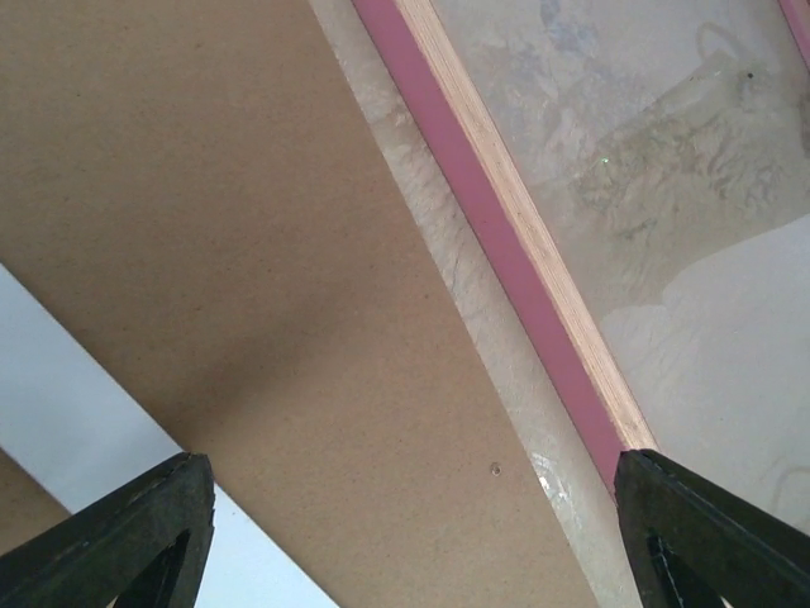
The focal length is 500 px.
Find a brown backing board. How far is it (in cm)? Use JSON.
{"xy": [229, 228], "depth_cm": 14.3}
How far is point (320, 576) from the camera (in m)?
0.138
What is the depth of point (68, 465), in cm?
11.6
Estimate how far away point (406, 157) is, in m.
0.177
